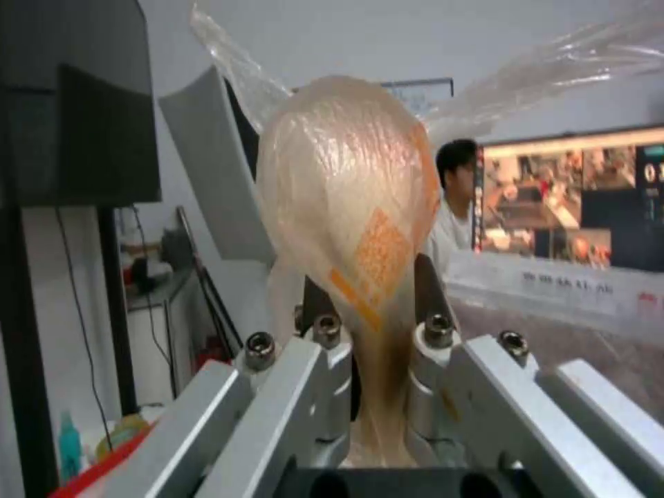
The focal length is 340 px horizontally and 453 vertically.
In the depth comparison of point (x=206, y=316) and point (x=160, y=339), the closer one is point (x=160, y=339).
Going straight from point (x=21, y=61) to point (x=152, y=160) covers 0.7 m.
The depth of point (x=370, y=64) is 2.8 m.
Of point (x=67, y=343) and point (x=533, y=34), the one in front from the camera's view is point (x=67, y=343).
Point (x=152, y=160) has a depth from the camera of 1.3 m.
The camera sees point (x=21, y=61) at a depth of 0.6 m.
